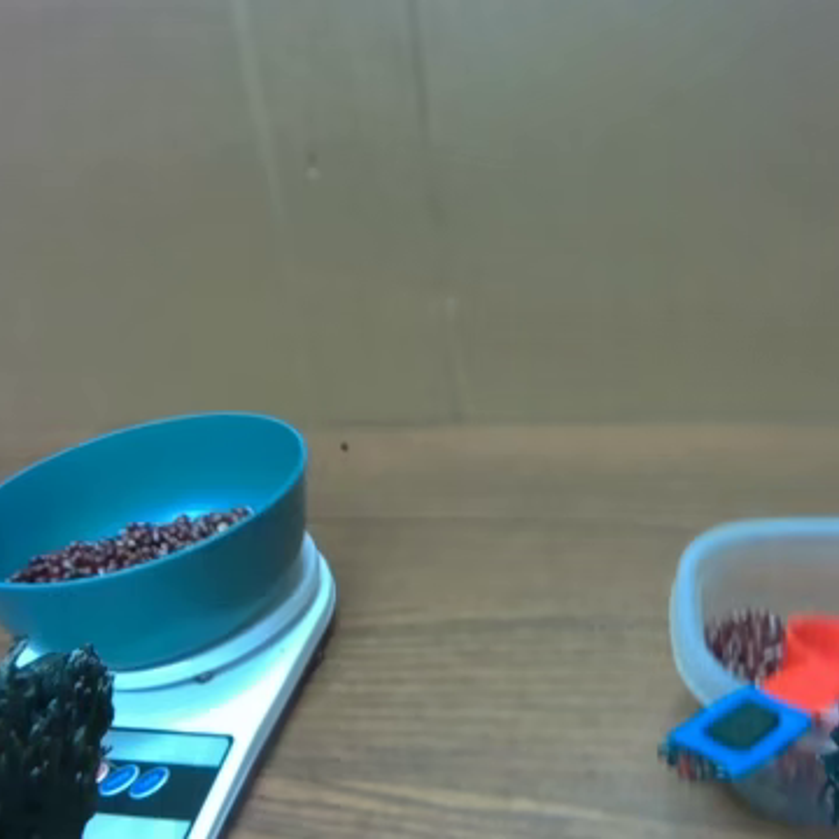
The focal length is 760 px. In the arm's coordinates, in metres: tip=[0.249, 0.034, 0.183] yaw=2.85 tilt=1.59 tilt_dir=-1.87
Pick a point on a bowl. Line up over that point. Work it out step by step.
Bowl: pixel (143, 593)
Spot straight below the gripper: below the image
Gap right in the image ≈ -0.151 m
Gap up in the image ≈ 0.179 m
Image right, in the arm's axes = (cos(yaw), sin(yaw)) = (cos(2.85), sin(2.85)) = (-0.958, 0.287)
Image up, in the arm's axes = (-sin(yaw), cos(yaw)) = (-0.287, -0.958)
Move = gap right · image right + gap up · image up = -0.151 · (-0.958, 0.287) + 0.179 · (-0.287, -0.958) = (0.093, -0.215) m
Target = tip + move = (0.249, 0.034) + (0.093, -0.215) = (0.342, -0.181) m
Distance to move = √(0.093² + (-0.215)²) = 0.234 m
Lined up to begin with (within 0.02 m)? 0.234 ≥ 0.02, so no
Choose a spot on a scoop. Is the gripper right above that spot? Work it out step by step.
Scoop: pixel (828, 653)
Spot straight below the gripper: below the image
Gap right in the image ≈ 0.118 m
Gap up in the image ≈ 0.151 m
Image right, in the arm's axes = (cos(yaw), sin(yaw)) = (cos(2.85), sin(2.85)) = (-0.958, 0.287)
Image up, in the arm's axes = (-sin(yaw), cos(yaw)) = (-0.287, -0.958)
Move = gap right · image right + gap up · image up = 0.118 · (-0.958, 0.287) + 0.151 · (-0.287, -0.958) = (-0.156, -0.111) m
Target = tip + move = (0.249, 0.034) + (-0.156, -0.111) = (0.093, -0.077) m
Distance to move = √((-0.156)² + (-0.111)²) = 0.191 m
Lined up (within 0.02 m)? 0.191 ≥ 0.02, so no
